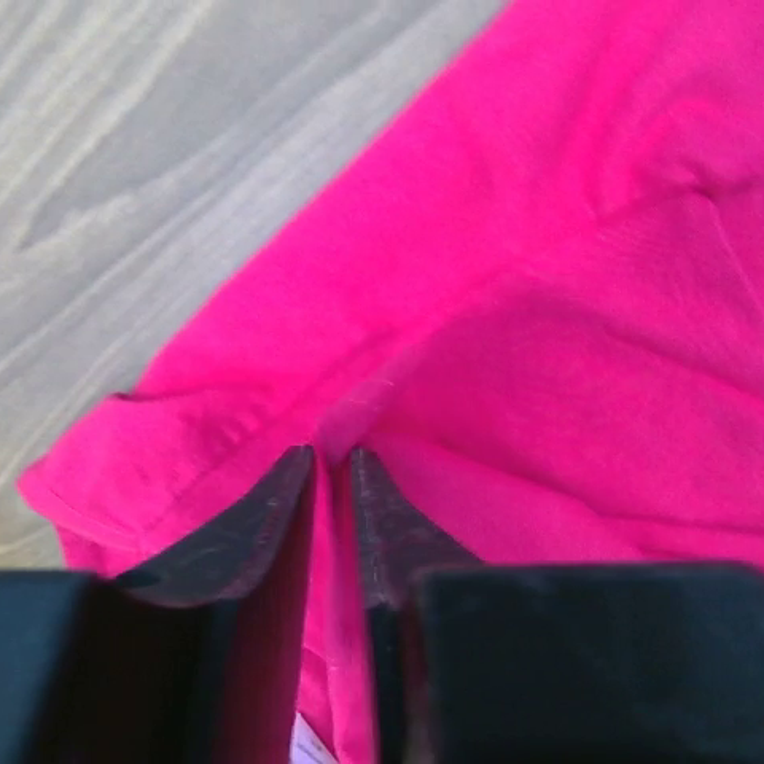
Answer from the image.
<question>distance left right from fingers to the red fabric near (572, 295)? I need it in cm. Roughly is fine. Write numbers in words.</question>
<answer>Six centimetres to the right.</answer>
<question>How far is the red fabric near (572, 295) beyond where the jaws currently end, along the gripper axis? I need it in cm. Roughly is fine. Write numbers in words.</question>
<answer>Four centimetres.</answer>
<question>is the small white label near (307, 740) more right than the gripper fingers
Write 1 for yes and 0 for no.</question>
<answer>0</answer>
